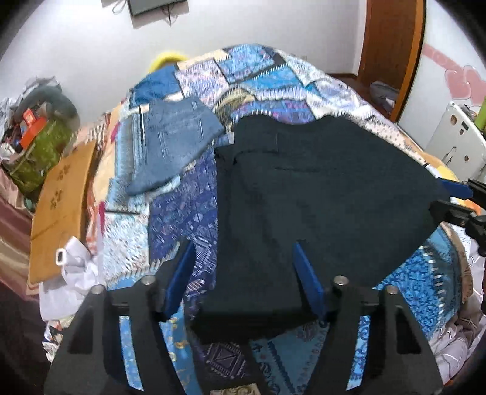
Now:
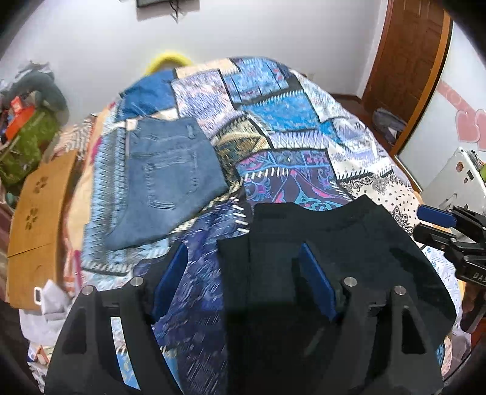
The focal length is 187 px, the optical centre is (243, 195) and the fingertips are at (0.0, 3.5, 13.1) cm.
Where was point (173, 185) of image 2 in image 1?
[183, 141]
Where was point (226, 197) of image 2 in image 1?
[223, 134]
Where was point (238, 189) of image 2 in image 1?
[232, 126]
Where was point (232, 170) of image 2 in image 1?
[227, 118]
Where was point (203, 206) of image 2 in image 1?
[207, 145]
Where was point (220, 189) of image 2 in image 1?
[219, 131]
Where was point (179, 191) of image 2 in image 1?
[189, 144]
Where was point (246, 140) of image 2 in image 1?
[237, 99]
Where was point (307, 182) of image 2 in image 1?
[289, 121]
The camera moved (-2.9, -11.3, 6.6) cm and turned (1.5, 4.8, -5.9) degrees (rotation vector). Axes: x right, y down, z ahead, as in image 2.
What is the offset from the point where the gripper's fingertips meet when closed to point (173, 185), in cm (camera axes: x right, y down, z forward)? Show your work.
In image 1: (183, 141)
Lens distortion: too large to triangulate
Depth ≈ 34.0 cm
Right of the camera ≈ -13.5 cm
Down from the camera ≈ -2.0 cm
From the fingertips = (right, down, depth) - fingertips = (-13.5, -2.0, 34.0) - (0.0, 3.5, 13.1) = (-13.5, -5.5, 20.9) cm
Is that point where the fingertips would close? no
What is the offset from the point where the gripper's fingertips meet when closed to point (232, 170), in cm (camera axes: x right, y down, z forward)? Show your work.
In image 1: (227, 118)
Lens distortion: too large to triangulate
Depth ≈ 29.9 cm
Right of the camera ≈ -1.8 cm
Down from the camera ≈ -4.2 cm
From the fingertips = (right, down, depth) - fingertips = (-1.8, -4.2, 29.9) - (0.0, 3.5, 13.1) = (-1.8, -7.7, 16.8) cm
Is that point where the fingertips would close? no
